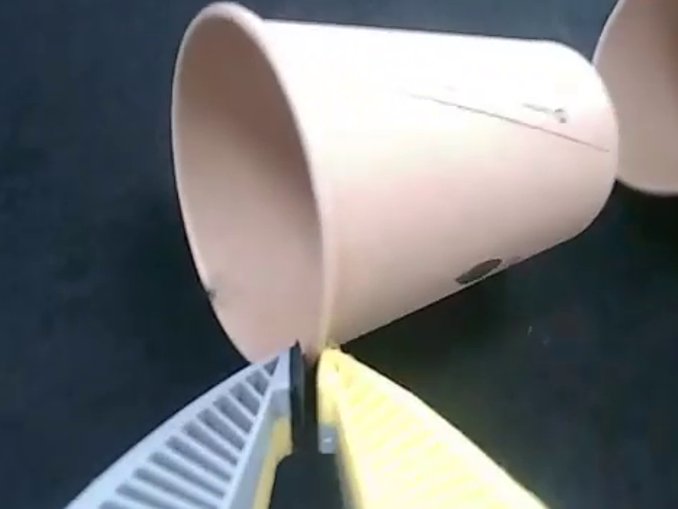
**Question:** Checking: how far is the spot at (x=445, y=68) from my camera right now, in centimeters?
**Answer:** 13.8

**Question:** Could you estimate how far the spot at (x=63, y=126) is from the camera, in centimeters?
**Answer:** 17.7

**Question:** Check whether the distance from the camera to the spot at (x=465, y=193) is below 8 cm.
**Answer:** no

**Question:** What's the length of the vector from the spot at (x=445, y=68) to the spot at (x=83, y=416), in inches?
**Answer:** 4.4

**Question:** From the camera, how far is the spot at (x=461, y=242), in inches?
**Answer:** 5.5

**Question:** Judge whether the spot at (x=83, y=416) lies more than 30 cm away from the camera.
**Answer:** no

